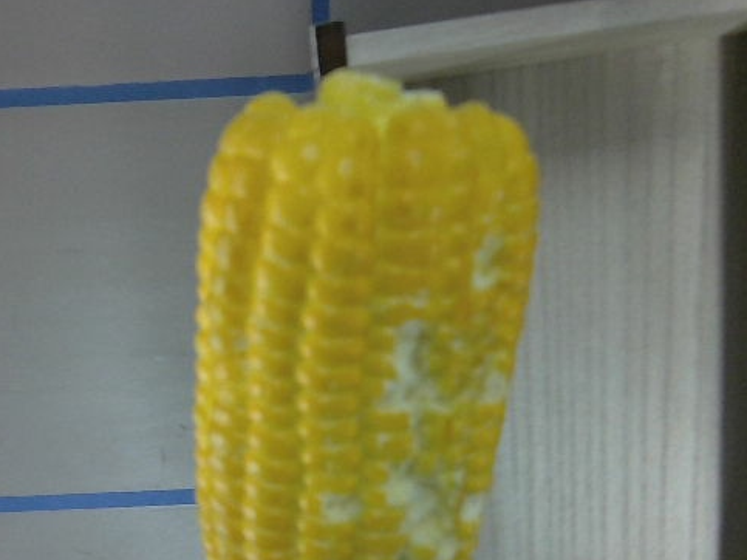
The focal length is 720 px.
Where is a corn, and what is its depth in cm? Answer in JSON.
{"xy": [368, 239], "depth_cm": 9.4}
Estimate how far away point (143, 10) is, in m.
0.400
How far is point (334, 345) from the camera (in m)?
0.099
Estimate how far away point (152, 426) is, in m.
0.453
